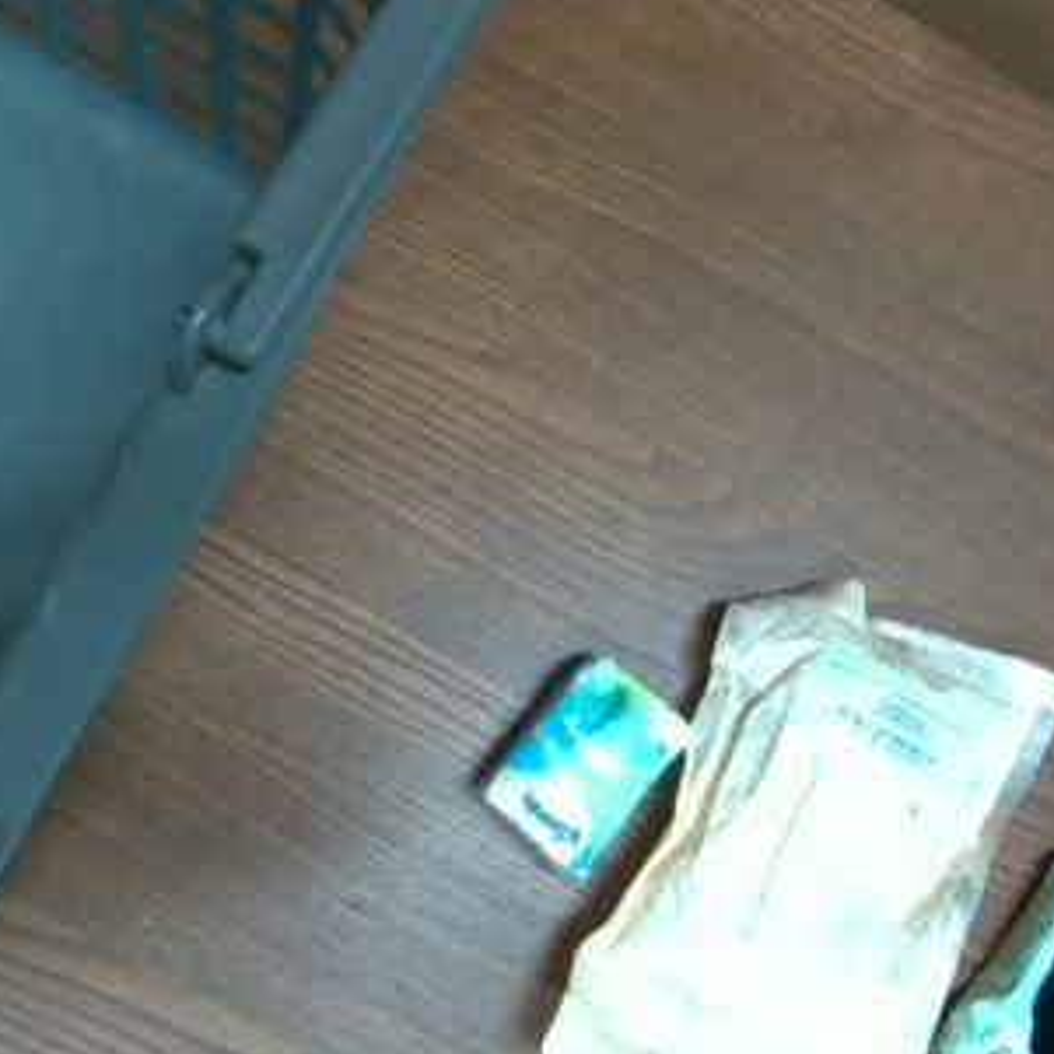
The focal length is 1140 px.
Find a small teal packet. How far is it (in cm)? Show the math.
Pixel: (600, 744)
Opposite edges: (527, 838), (642, 688)
Apparent size = sqrt((642 - 527)**2 + (838 - 688)**2) = 189 px
Physical size ~ 7.3 cm
Depth = focal length * physical size / apparent size = 1140 * 7.3 / 189 = 44.0 cm
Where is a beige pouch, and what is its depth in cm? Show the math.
Pixel: (765, 971)
Opposite edges: (674, 818), (963, 934)
Apparent size = sqrt((963 - 674)**2 + (934 - 818)**2) = 311 px
Physical size ~ 12.5 cm
Depth = focal length * physical size / apparent size = 1140 * 12.5 / 311 = 45.8 cm
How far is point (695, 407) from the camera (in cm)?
49.6
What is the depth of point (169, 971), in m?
0.436
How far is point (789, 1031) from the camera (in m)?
0.438
